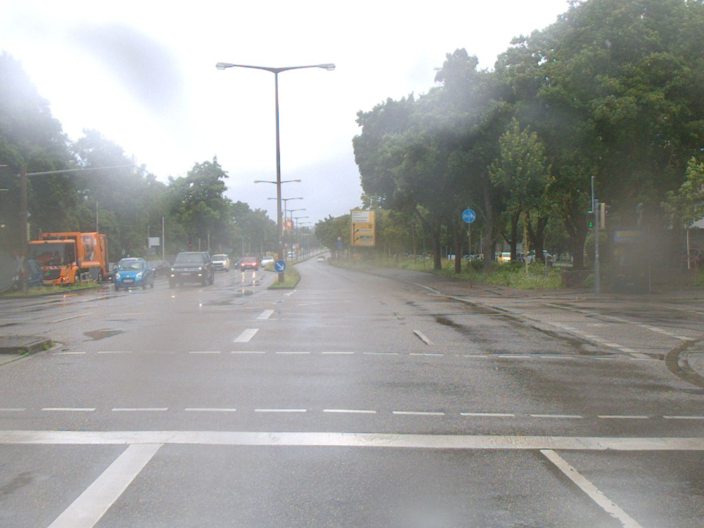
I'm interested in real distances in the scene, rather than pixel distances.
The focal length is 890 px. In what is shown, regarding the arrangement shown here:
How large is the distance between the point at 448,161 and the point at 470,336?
30895 millimetres

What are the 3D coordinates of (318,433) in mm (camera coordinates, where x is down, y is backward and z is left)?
(1402, -7721, 295)

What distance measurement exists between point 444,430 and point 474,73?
4011 centimetres

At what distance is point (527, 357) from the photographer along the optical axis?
13.9m

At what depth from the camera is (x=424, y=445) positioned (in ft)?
23.9

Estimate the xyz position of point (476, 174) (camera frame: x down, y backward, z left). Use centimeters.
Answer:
(-480, -4968, -698)

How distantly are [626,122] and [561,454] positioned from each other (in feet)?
132

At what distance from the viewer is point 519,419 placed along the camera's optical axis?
8.63 metres

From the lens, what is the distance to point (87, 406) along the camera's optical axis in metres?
8.96

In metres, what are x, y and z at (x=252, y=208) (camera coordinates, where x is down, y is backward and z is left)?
(-2.47, -41.45, 4.66)

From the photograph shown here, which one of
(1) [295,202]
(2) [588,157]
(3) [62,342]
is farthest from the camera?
(2) [588,157]

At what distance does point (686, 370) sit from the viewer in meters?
12.8

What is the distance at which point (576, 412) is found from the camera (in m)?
9.27

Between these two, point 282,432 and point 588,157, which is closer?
point 282,432

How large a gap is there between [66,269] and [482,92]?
1022 inches

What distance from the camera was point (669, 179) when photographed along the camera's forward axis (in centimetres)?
4505

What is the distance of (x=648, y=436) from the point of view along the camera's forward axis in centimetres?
788

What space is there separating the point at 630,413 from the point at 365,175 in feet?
197

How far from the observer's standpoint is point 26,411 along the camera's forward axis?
8.69m

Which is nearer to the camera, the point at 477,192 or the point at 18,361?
the point at 18,361

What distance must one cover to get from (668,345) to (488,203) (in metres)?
34.1

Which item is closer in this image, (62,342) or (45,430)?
(45,430)

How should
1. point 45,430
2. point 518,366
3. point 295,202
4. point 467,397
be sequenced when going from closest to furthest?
point 45,430, point 467,397, point 518,366, point 295,202
